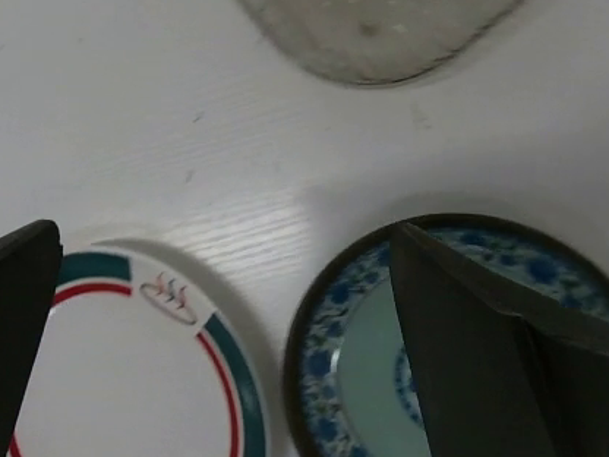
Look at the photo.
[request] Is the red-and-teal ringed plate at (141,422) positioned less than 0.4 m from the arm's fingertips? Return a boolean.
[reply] True
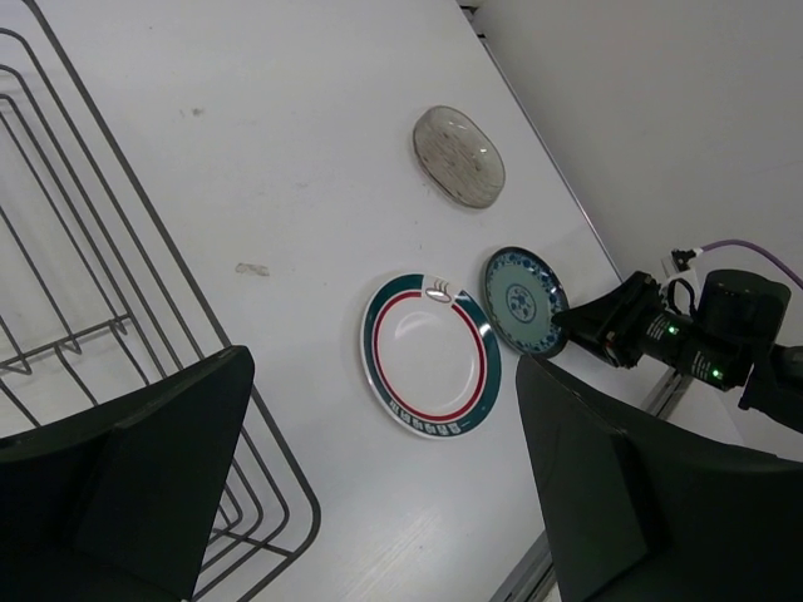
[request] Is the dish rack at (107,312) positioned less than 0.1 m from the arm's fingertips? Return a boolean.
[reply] False
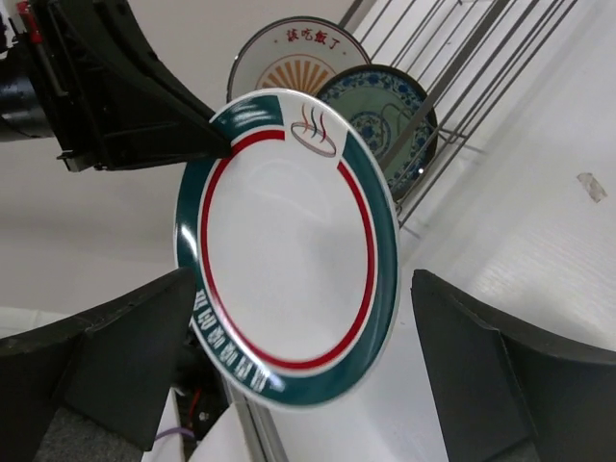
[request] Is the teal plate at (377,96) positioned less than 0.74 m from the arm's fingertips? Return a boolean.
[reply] True
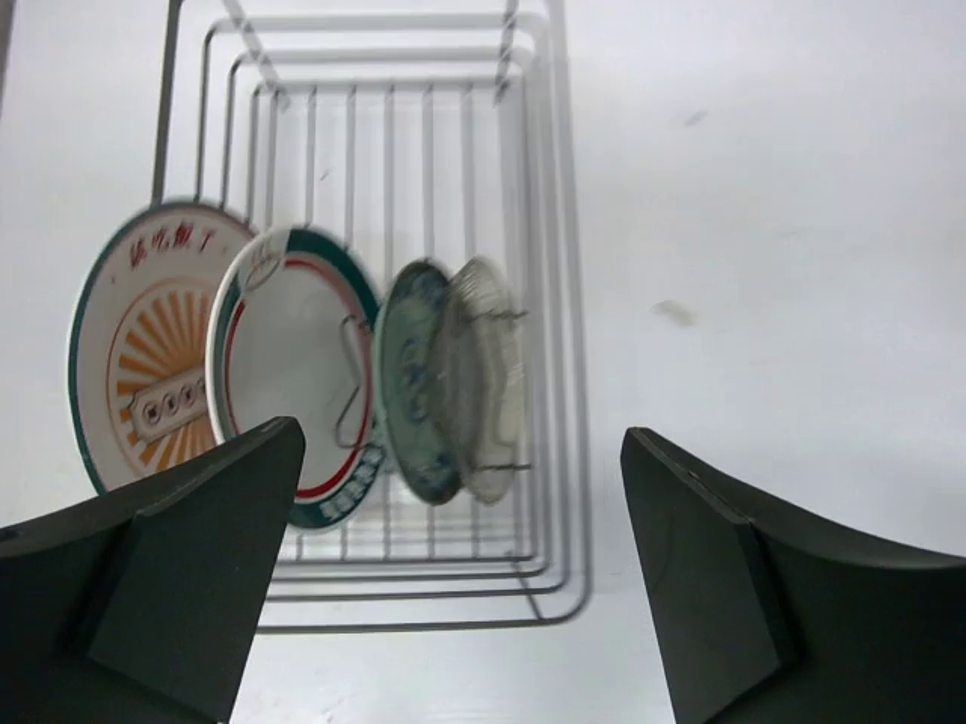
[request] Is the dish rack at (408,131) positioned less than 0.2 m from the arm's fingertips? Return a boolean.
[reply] False
